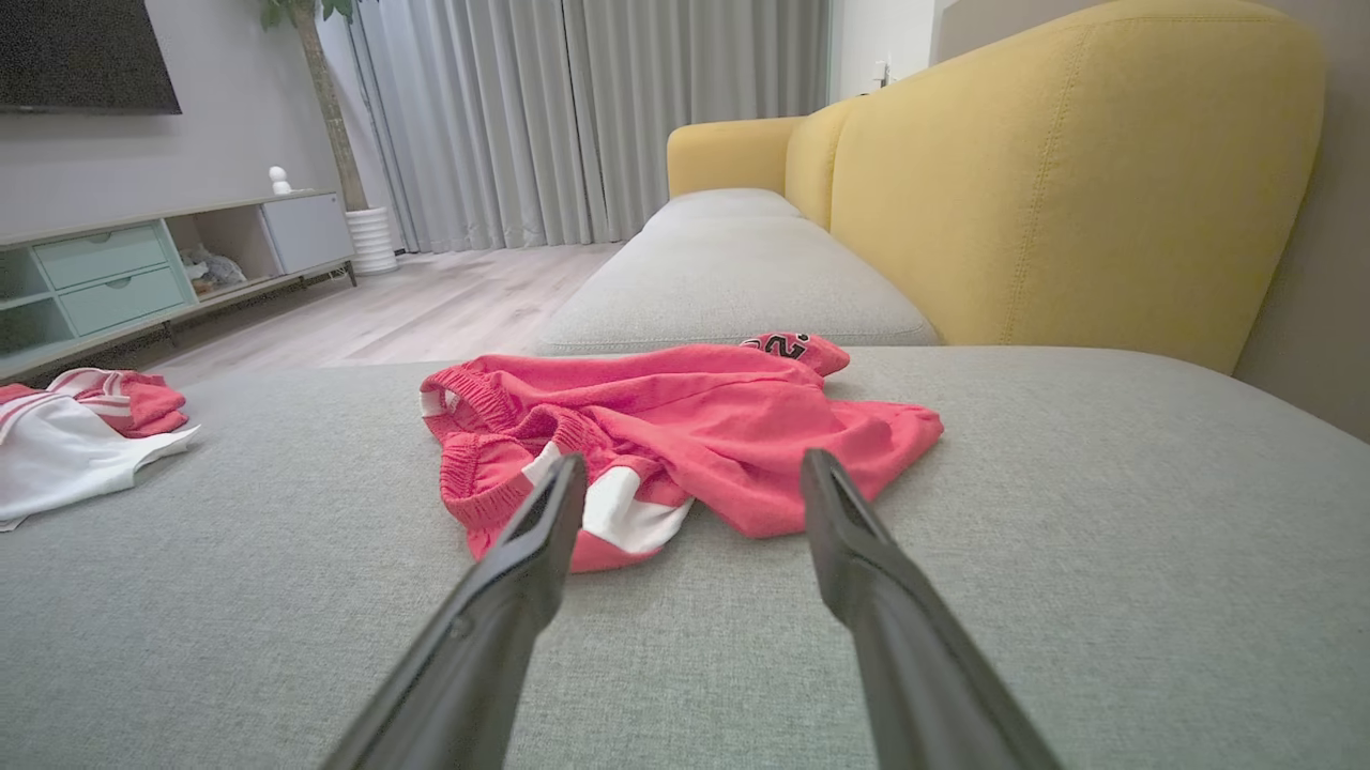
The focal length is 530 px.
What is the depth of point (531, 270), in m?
3.00
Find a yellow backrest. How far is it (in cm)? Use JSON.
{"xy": [1072, 172], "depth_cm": 53.2}
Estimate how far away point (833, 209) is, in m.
1.57
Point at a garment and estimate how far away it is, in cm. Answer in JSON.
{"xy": [691, 420], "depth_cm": 29.2}
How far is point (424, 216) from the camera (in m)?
3.79
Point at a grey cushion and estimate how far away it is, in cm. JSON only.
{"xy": [1129, 511], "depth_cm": 26.6}
